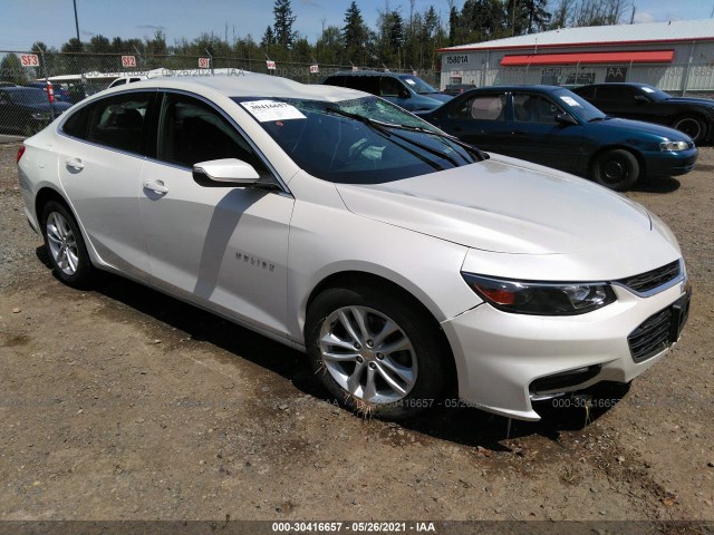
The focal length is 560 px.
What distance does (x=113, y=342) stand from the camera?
3645 millimetres

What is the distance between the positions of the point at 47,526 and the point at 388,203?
195cm

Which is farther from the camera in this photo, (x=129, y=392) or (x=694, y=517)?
(x=129, y=392)

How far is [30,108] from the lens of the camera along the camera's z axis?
44.5ft

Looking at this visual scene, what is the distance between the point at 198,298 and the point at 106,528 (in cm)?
144

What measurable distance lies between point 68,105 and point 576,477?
15.7 metres

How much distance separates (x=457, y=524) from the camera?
2219mm

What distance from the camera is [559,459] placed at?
8.50 feet

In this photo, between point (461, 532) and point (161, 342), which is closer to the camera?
point (461, 532)

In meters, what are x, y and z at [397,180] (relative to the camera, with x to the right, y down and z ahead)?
(0.22, -0.47, 2.99)

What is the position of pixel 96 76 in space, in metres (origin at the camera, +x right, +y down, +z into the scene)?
(-9.14, -6.72, 19.69)

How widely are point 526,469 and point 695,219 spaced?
5574 millimetres

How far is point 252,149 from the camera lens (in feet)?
10.0

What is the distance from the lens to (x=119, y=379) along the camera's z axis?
3223mm

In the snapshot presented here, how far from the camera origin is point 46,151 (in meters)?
4.28

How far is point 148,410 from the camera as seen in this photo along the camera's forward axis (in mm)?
2928

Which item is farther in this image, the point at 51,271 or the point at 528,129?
the point at 528,129

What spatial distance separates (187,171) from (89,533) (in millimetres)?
1970

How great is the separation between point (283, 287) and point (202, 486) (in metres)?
1.01

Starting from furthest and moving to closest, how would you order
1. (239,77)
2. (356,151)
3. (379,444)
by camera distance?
(239,77) > (356,151) > (379,444)

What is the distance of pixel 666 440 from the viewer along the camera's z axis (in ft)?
8.87

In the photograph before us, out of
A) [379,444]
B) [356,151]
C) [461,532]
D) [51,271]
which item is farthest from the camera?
[51,271]

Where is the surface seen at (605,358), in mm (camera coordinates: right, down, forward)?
(1036, 379, 2340)
